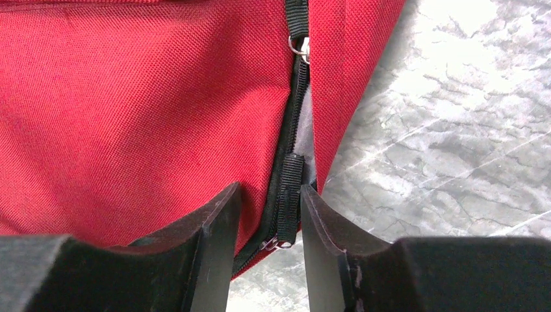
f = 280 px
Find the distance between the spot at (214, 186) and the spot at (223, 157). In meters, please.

about 0.019 meters

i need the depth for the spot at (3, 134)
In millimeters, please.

about 173 millimeters

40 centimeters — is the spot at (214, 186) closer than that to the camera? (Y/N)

Y

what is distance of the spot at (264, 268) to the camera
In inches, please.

about 8.1 inches

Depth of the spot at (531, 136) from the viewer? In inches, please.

about 5.8 inches

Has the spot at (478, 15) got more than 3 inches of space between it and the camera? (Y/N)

Y

